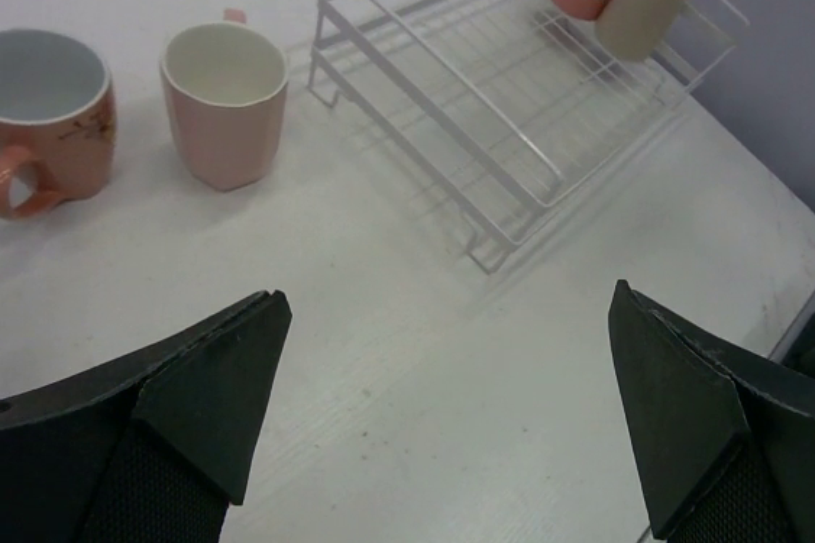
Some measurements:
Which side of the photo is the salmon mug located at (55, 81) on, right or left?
left
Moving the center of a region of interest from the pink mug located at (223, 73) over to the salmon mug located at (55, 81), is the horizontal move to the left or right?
left
